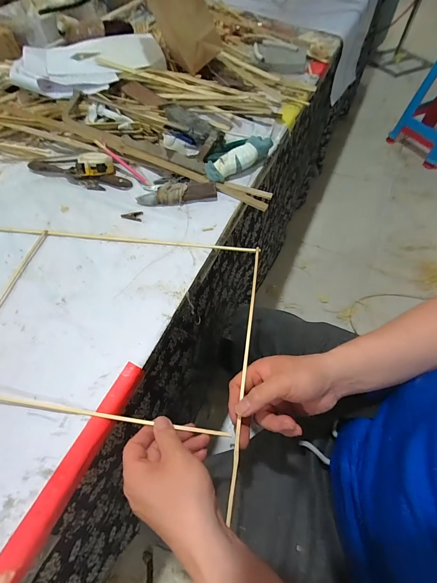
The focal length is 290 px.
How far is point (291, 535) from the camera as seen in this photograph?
379 mm

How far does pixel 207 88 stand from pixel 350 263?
105.7cm

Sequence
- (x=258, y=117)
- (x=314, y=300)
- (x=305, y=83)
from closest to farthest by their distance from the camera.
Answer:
1. (x=258, y=117)
2. (x=305, y=83)
3. (x=314, y=300)

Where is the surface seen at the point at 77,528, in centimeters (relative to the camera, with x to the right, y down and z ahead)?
(-19.1, 32.2, 40.0)

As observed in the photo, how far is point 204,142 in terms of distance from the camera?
0.62m

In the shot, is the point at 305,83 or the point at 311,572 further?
the point at 305,83

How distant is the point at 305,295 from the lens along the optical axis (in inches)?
52.27

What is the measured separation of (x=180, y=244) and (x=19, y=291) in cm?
26.4

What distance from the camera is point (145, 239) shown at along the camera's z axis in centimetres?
50.8

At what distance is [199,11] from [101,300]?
27.05 inches

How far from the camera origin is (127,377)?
0.38 m

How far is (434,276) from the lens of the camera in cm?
141.6

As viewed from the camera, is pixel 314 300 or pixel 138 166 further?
pixel 314 300

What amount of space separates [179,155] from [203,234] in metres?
0.20

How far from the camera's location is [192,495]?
26.3 centimetres

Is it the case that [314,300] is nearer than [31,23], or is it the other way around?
[31,23]

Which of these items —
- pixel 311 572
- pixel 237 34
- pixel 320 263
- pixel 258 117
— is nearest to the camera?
pixel 311 572

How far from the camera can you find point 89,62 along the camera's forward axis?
0.78m

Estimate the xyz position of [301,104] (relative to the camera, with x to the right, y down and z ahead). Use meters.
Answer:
(0.215, -0.482, 0.760)

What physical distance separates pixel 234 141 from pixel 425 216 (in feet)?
5.11

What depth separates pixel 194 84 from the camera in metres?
0.74

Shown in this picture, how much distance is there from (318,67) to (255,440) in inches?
43.27

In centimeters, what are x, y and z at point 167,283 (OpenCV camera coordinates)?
(-7.9, -1.3, 45.8)
